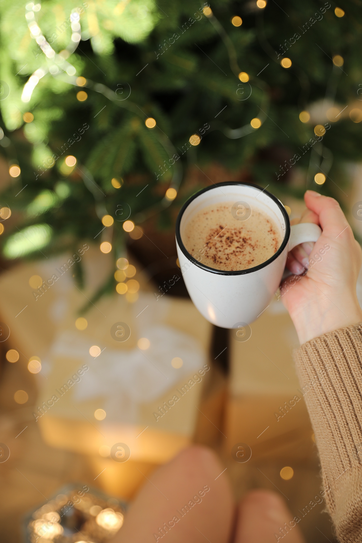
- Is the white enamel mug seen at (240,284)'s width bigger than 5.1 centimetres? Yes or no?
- Yes.
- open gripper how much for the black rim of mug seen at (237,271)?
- 8.3 centimetres.
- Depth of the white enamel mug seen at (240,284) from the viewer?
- 33.8 centimetres.
